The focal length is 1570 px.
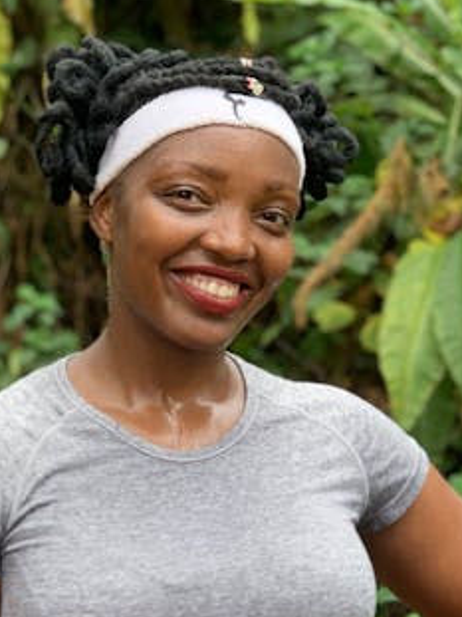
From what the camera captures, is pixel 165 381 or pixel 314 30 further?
pixel 314 30

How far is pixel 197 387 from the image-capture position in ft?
6.87

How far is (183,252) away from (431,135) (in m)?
3.84

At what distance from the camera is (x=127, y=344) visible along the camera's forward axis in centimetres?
210

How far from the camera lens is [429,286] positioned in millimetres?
4962

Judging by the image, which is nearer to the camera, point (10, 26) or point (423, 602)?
point (423, 602)

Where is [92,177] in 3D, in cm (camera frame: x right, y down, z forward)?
(-19, -18, 216)

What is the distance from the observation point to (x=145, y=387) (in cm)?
207

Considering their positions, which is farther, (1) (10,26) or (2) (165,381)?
(1) (10,26)

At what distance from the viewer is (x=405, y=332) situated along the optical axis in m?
4.93

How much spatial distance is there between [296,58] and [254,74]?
4155mm

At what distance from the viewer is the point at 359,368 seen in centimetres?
580

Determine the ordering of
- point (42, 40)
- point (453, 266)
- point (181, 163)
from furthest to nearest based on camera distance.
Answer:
point (42, 40), point (453, 266), point (181, 163)

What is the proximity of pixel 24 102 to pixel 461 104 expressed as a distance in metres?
1.82

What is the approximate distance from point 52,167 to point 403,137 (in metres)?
3.35

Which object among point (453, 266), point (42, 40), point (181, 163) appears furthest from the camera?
point (42, 40)

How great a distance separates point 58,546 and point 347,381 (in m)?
3.96

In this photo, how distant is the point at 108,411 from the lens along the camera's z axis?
205 cm

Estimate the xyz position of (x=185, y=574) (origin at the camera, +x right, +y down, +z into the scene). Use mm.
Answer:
(-55, 320, 1880)

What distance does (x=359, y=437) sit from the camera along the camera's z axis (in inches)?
85.0

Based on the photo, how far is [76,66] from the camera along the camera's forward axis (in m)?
2.17

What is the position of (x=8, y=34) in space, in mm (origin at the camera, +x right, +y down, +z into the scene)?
(-773, -950, 5522)

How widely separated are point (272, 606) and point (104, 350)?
44 cm
